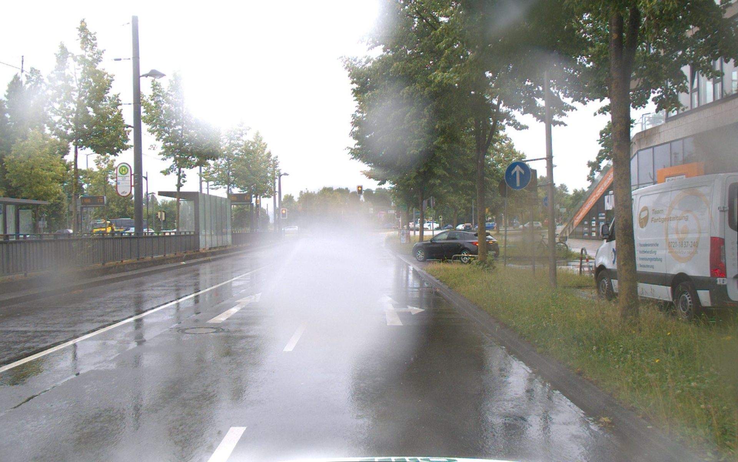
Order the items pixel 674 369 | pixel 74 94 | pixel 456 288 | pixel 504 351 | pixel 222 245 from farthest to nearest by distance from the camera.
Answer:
pixel 222 245 > pixel 74 94 > pixel 456 288 > pixel 504 351 > pixel 674 369

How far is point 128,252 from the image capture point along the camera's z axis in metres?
20.5

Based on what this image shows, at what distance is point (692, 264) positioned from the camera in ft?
32.3

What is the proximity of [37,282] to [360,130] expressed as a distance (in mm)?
23741

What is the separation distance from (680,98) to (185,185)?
72.1 ft

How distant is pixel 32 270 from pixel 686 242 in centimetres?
1375

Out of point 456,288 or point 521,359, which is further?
point 456,288

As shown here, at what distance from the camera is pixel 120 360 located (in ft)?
73.7

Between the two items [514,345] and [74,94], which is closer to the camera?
[514,345]

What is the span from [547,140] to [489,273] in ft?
12.2

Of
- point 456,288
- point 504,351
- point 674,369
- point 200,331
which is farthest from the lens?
point 456,288

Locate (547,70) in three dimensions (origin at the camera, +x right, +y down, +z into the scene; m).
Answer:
(3.04, -2.63, 10.92)

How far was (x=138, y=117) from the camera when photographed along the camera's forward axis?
2281cm

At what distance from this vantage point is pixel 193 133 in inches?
1133

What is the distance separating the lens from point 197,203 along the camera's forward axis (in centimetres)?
2927

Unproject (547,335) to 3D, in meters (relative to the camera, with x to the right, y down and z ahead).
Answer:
(2.13, 1.28, 7.68)

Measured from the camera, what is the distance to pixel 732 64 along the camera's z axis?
680 cm

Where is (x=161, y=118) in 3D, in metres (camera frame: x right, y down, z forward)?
(-9.23, -4.49, 26.83)

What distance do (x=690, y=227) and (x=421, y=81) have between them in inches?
298

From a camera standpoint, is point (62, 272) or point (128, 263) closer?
point (62, 272)

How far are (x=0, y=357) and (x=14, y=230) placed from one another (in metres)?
26.5

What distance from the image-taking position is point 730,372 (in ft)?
18.3

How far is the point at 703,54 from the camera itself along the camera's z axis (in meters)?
7.40
